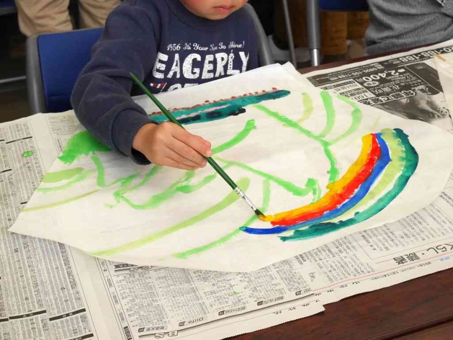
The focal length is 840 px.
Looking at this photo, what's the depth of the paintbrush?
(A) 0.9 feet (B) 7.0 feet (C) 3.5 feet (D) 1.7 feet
C
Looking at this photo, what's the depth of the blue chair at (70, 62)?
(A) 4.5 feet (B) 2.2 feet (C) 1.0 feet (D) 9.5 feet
A
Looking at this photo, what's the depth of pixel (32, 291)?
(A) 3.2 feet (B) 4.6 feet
A
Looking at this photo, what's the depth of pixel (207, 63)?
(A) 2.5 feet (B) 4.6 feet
B
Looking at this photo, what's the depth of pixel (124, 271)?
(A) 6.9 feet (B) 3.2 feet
B
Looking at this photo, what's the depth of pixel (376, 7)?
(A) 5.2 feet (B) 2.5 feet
A
